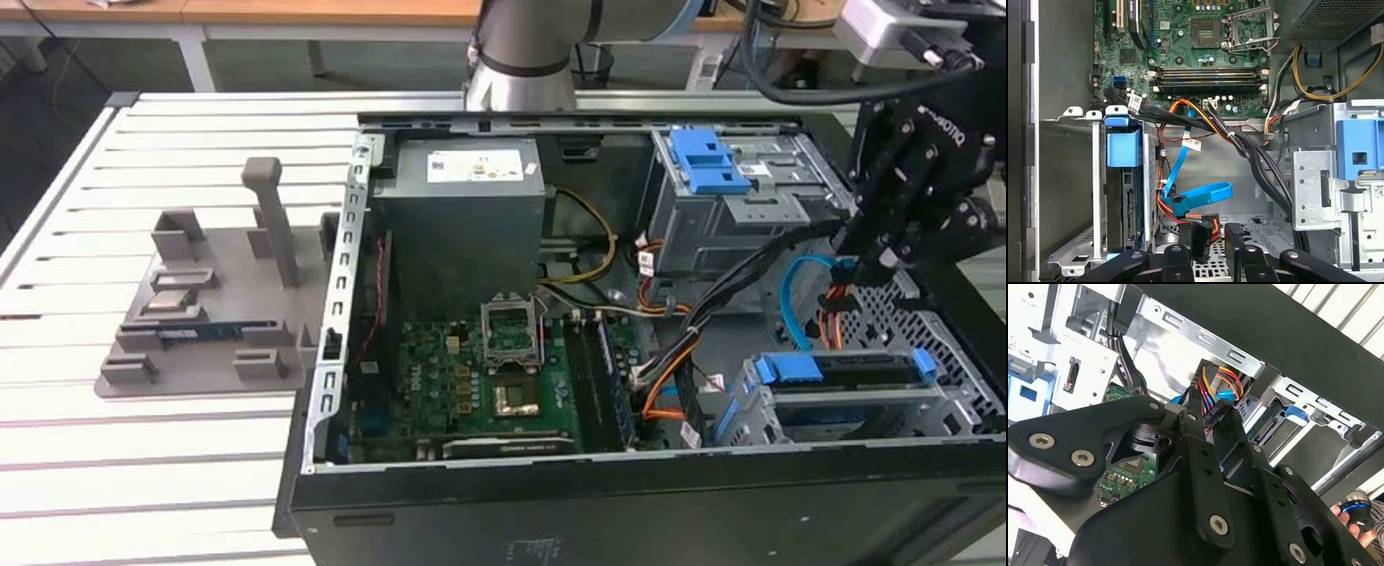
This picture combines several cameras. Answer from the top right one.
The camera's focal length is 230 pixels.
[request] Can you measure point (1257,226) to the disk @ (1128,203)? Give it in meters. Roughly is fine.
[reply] 0.19m
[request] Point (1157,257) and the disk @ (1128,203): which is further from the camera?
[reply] the disk @ (1128,203)
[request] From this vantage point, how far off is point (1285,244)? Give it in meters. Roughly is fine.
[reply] 0.24m
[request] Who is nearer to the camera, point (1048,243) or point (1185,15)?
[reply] point (1048,243)
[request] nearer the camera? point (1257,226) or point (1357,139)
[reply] point (1357,139)
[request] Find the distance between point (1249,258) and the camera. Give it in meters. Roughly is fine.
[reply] 0.11m
